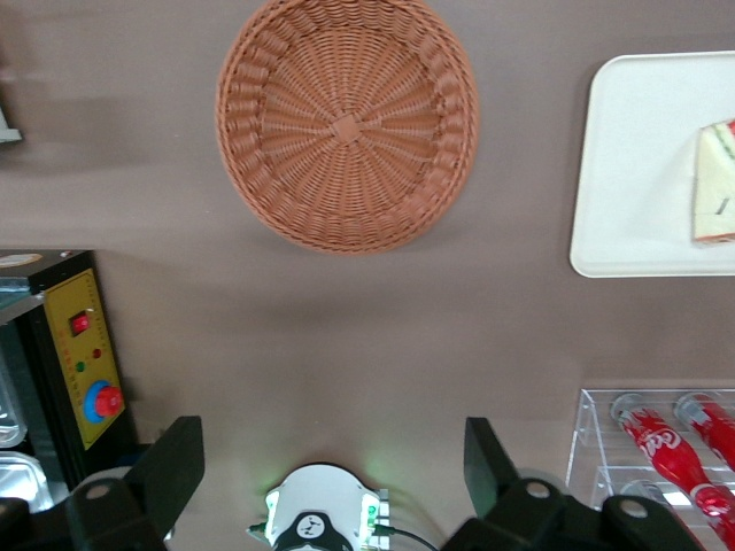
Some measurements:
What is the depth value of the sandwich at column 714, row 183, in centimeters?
53.4 cm.
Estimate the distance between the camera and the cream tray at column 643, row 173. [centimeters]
54.6 cm.
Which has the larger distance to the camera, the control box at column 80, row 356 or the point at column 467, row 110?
The control box at column 80, row 356.
